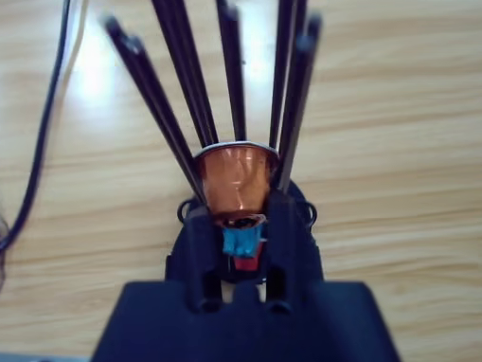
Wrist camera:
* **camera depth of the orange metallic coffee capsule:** 107mm.
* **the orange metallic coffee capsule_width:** 26mm.
